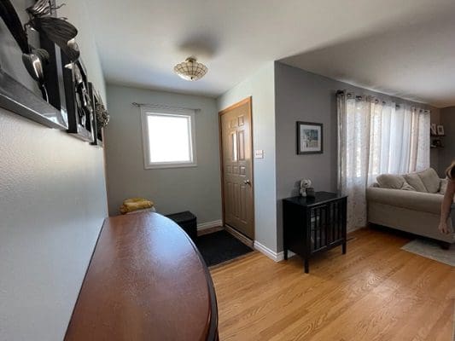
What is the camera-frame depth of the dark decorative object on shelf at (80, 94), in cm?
75.3
